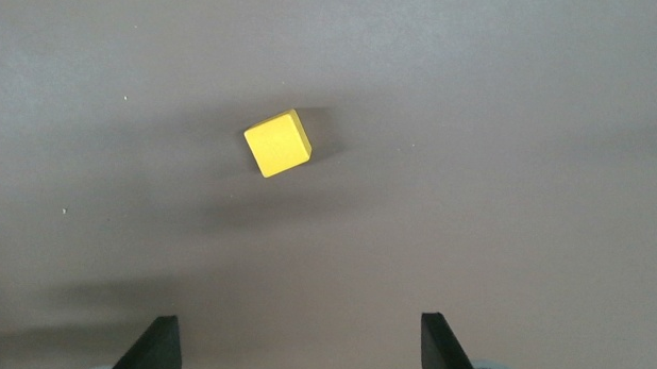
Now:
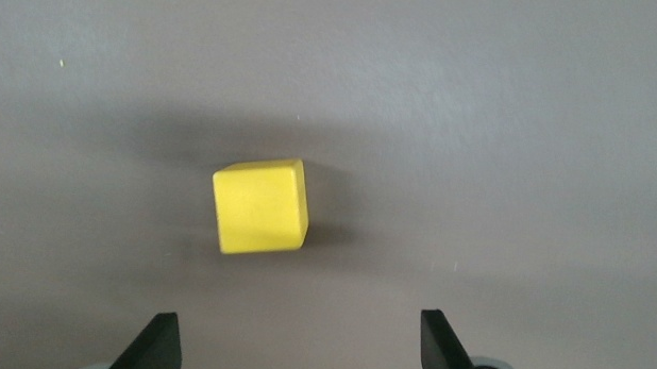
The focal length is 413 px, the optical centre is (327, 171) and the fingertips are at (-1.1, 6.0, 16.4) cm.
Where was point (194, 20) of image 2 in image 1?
[198, 42]
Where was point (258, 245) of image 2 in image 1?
[285, 167]
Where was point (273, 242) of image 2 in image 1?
[293, 162]
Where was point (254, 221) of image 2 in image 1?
[277, 153]
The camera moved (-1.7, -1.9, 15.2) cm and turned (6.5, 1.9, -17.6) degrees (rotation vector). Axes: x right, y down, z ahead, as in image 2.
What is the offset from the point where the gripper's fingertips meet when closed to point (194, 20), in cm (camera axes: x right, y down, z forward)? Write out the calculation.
Same point in image 1: (198, 42)
Lens distortion: small
Corrected for the turn = (198, 42) rotated by (-6.5, -1.9, 17.6) degrees = (225, 56)
Disparity in y = 56 - 20 = 36 px
Pixels from centre = 56 - 171 = -115 px
Depth = (focal length * move down - pixels from centre * move ahead) / disparity = (413 * (-1.9) - (-115) * 15.2) / 36 = (-784.7 - (-1748)) / 36 = 963.3 / 36 = 26.8 cm
Right of the camera ≈ -8.8 cm
Down from the camera ≈ -9.9 cm
From the fingertips = (right, down, depth) - fingertips = (-8.8, -9.9, 26.8) - (-1.1, 6.0, 16.4) = (-7.7, -15.9, 10.4) cm
If I closed now, would that point be between the fingertips? no
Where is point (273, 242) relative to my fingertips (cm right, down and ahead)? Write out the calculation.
Same point in image 1: (293, 162)
Lens distortion: small
Corrected for the turn = (293, 162) rotated by (-6.5, -1.9, 17.6) degrees = (276, 196)
Disparity in y = 196 - 242 = -46 px
Pixels from centre = 196 - 171 = 25 px
Depth = (focal length * move down - pixels from centre * move ahead) / disparity = (413 * (-1.9) - 25 * 15.2) / (-46) = (-784.7 - 380) / (-46) = -1164.7 / (-46) = 25.3 cm
Right of the camera = (x - centre x) * depth / focal length = (273 - 327) * 25.3 / 413 = -3.3 cm
Down from the camera = (y - centre y) * depth / focal length = (242 - 171) * 25.3 / 413 = 4.3 cm
From the fingertips = (right, down, depth) - fingertips = (-3.3, 4.3, 25.3) - (-1.1, 6.0, 16.4) = (-2.2, -1.7, 8.9) cm
If I closed now, would that point be between the fingertips? no
